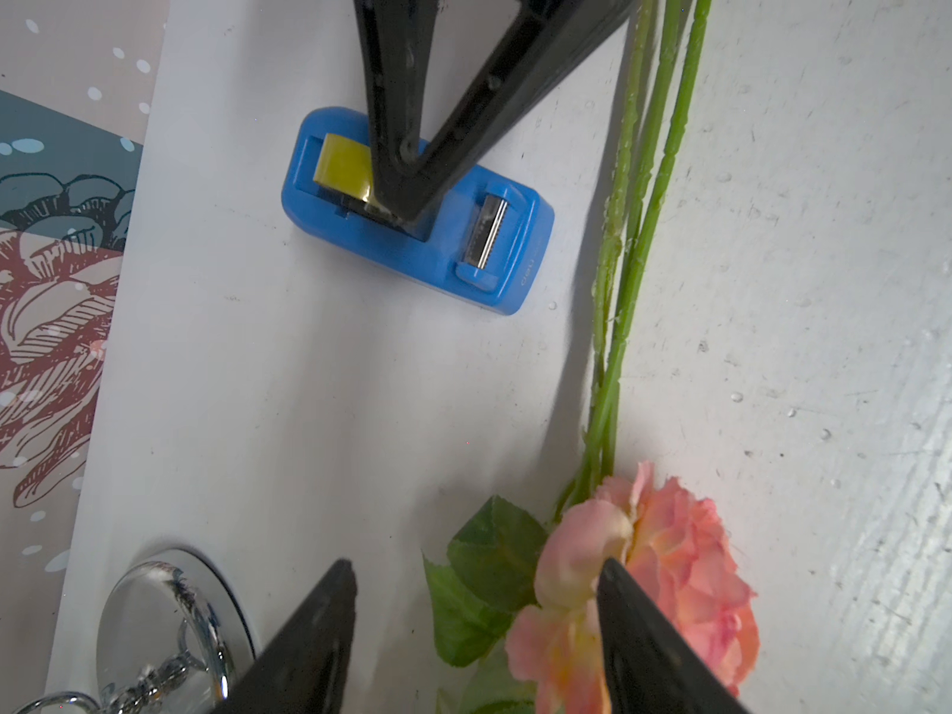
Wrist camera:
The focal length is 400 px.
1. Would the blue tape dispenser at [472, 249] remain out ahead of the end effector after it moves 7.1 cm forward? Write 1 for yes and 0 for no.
1
